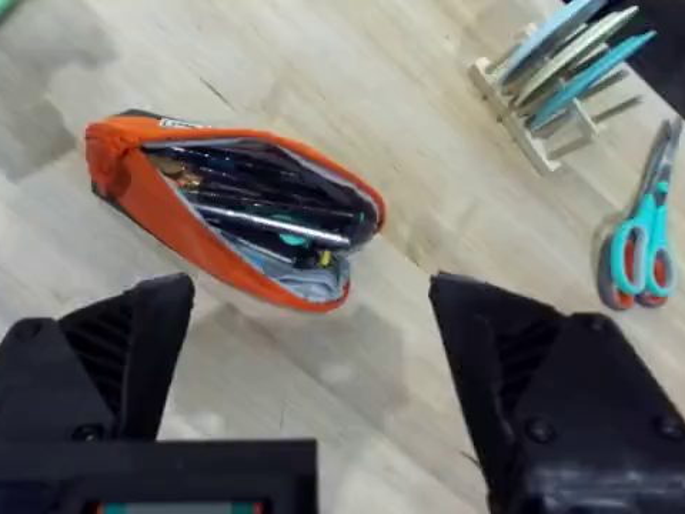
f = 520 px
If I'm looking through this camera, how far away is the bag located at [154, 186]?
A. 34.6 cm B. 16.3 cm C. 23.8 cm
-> A.
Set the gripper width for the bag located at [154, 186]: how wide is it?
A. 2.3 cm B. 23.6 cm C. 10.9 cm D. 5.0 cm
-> C.
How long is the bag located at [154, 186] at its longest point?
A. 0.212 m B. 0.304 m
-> A.
